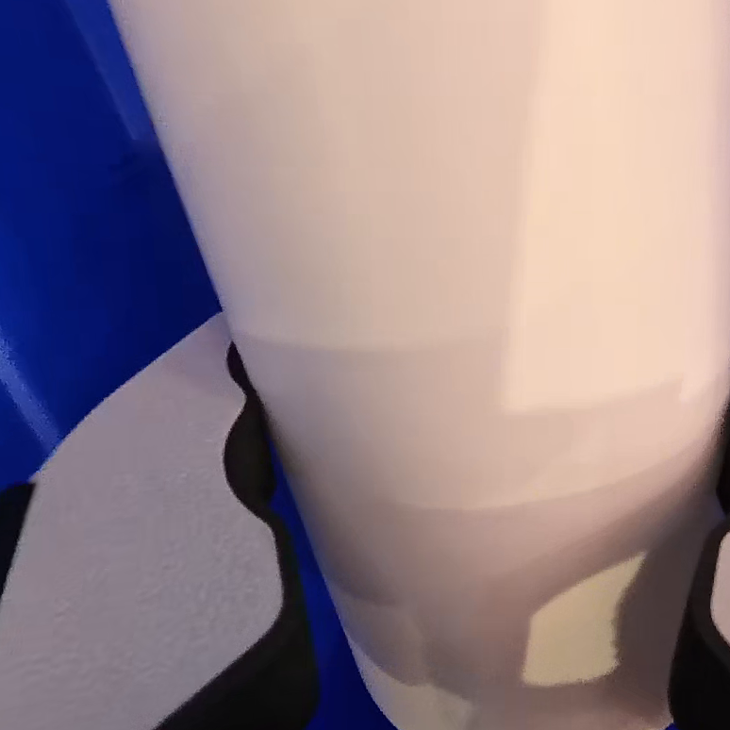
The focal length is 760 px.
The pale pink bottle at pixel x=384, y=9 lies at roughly 7 cm from the camera.
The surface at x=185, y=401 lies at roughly 11 cm from the camera.
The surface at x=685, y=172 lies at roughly 8 cm from the camera.
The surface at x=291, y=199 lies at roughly 8 cm from the camera.
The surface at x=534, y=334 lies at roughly 8 cm from the camera.
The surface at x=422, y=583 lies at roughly 10 cm from the camera.
